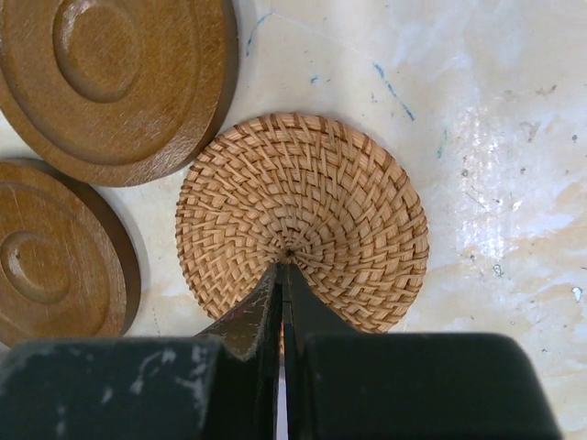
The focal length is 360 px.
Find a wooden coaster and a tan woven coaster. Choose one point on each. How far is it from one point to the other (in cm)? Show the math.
Wooden coaster: pixel (116, 87), depth ≈ 14.1 cm
Tan woven coaster: pixel (296, 188), depth ≈ 14.1 cm
Offset across the image ≈ 8.2 cm
Depth offset = 14.1 - 14.1 = 0.0 cm
Straight-line distance = √(offset across the image² + depth offset²) = √(8.2² + 0.0²) = 8.2 cm
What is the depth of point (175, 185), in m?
0.157
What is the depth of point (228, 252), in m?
0.154
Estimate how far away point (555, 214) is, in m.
0.128
